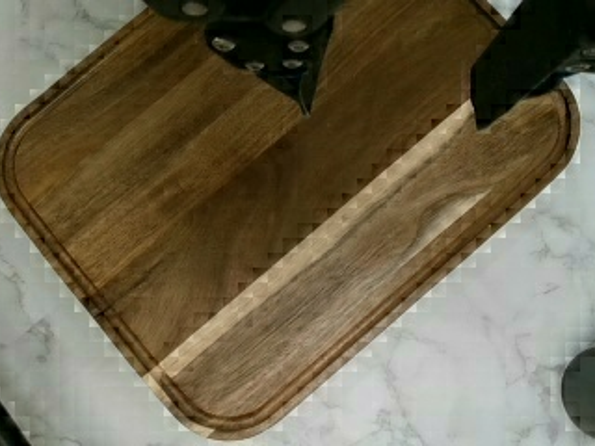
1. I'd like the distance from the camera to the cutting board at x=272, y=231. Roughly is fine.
Around 44 cm.
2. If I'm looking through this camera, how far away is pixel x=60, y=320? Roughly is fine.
Around 44 cm.
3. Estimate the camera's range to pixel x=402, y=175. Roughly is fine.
Around 45 cm.
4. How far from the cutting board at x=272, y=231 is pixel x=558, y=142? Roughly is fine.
Around 23 cm.
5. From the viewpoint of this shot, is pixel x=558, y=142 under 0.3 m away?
Nope.
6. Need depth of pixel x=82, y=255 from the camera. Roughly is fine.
Around 44 cm.
